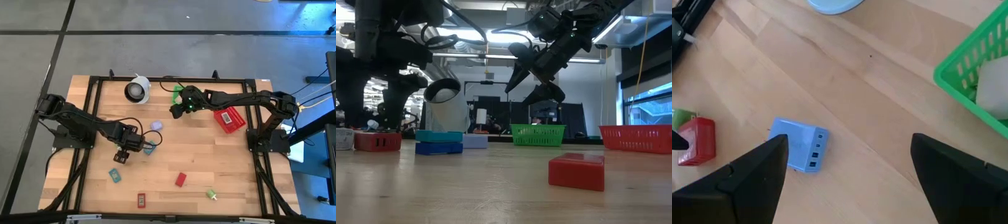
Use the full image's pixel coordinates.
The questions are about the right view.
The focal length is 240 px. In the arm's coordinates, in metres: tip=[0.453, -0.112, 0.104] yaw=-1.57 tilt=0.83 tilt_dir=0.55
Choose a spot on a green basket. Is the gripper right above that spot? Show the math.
Green basket: pixel (1005, 84)
Where the gripper would land: (907, 162)
Error right in the image ≈ 0.075 m
Error up in the image ≈ 0.044 m
Image right, in the arm's axes = (cos(yaw), sin(yaw)) = (cos(-1.57), sin(-1.57)) = (0.001, -1.000)
Image up, in the arm's axes = (-sin(yaw), cos(yaw)) = (1.000, 0.001)
Move = error right · image right + error up · image up = 0.075 · (0.001, -1.000) + 0.044 · (1.000, 0.001) = (0.044, -0.075) m
Target = tip + move = (0.453, -0.112) + (0.044, -0.075) = (0.497, -0.187) m
Length of the move = √(0.044² + (-0.075)²) = 0.087 m
Lined up (within 0.02 m)? 0.087 ≥ 0.02, so no
